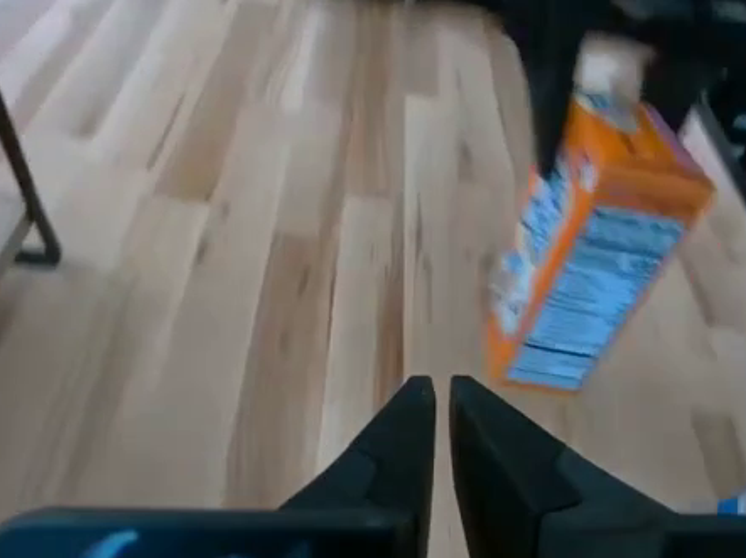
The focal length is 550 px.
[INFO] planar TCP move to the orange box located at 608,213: 6.7 cm to the right, 2.0 cm up
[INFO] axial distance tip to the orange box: 10.5 cm
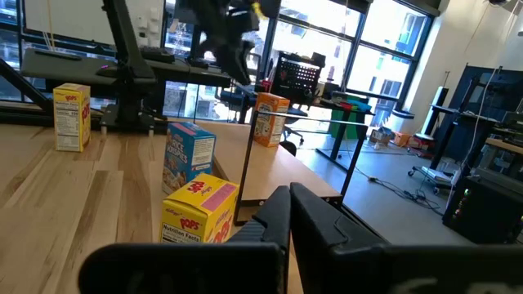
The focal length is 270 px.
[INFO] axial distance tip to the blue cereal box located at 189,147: 27.3 cm
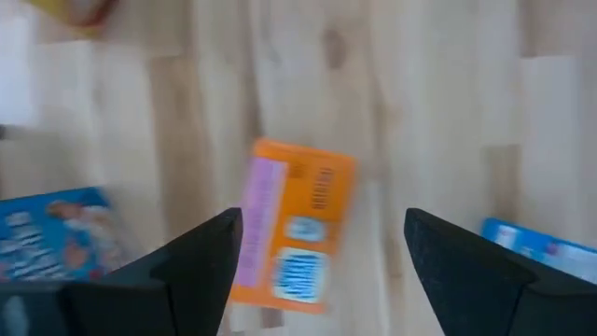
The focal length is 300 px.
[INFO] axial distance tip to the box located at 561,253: 5.7 cm
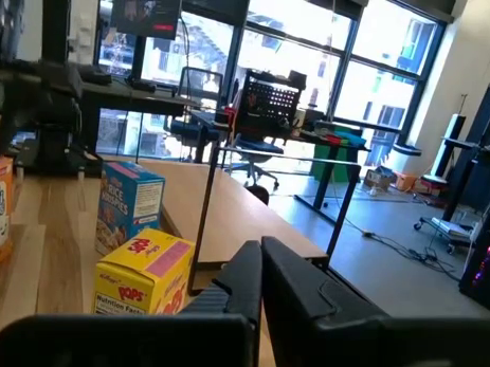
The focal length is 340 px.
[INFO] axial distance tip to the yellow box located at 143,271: 9.2 cm
